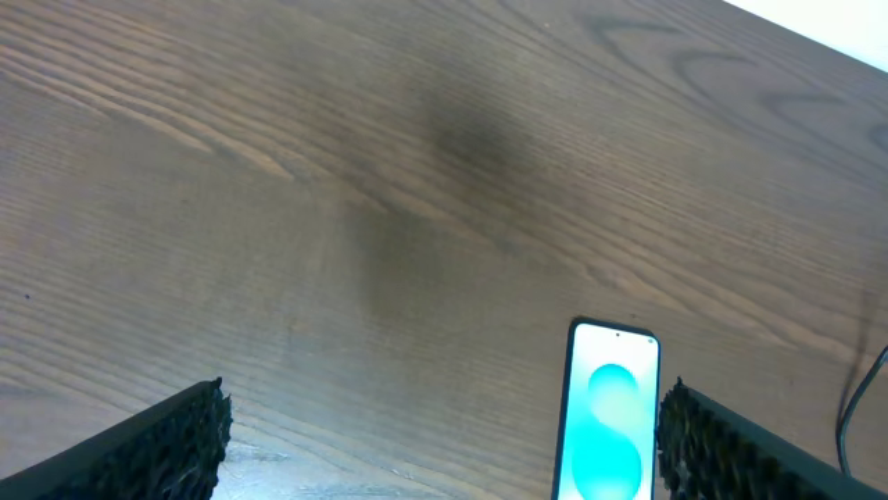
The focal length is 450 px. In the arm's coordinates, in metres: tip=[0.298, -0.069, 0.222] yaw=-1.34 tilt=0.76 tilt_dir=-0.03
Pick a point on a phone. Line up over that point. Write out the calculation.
Phone: pixel (605, 457)
Spot straight below the gripper: (367, 385)
Gap right in the image: about 0.173 m
Gap up in the image: about -0.051 m
Image right, in the arm's axes = (cos(yaw), sin(yaw)) = (cos(-1.34), sin(-1.34)) = (0.229, -0.973)
Image up, in the arm's axes = (-sin(yaw), cos(yaw)) = (0.973, 0.229)
Move = gap right * image right + gap up * image up = 0.173 * (0.229, -0.973) + (-0.051) * (0.973, 0.229) = (-0.010, -0.180) m
New position = tip + move = (0.298, -0.069) + (-0.010, -0.180) = (0.288, -0.249) m
Distance to move = sqrt((-0.010)^2 + (-0.180)^2) = 0.180 m
Lined up before the move (within 0.02 m)? 0.180 >= 0.02, so no
